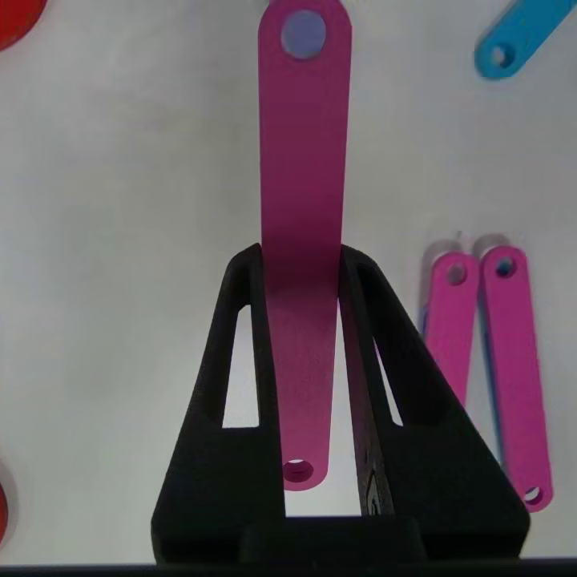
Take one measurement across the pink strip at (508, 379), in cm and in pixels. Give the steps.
Physical size ~ 2.2 cm
Opposite edges: (491, 382), (539, 376)
Size in pixels = sqrt((539 - 491)**2 + (382 - 376)**2) = 48 px
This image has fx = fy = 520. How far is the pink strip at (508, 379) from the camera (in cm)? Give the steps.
Depth = focal length * physical size / size in pixels = 520 * 2.2 / 48 = 23.8 cm
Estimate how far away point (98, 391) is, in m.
0.22
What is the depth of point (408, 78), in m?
0.21
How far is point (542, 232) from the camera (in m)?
0.23
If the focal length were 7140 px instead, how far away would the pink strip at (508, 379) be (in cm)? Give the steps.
Depth = focal length * physical size / size in pixels = 7140 * 2.2 / 48 = 327.3 cm
